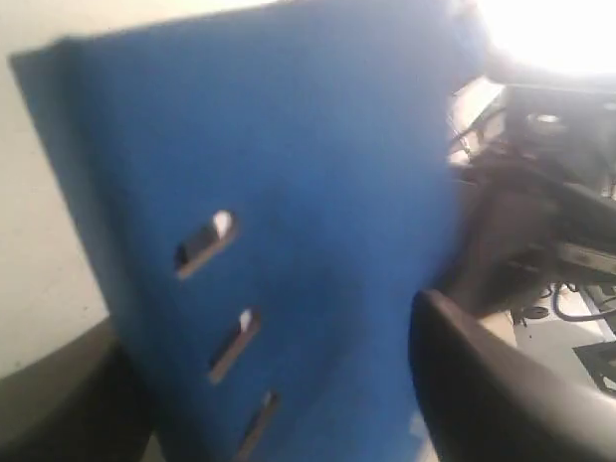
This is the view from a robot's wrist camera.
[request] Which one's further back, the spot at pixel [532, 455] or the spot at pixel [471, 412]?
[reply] The spot at pixel [471, 412]
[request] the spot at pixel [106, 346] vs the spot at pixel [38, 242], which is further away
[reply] The spot at pixel [38, 242]
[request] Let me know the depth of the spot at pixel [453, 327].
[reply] 9.8cm
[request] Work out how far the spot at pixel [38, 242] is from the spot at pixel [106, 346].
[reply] 11.1cm
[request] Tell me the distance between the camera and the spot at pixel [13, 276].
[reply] 16.2cm
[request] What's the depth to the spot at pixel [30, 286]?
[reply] 16.5cm
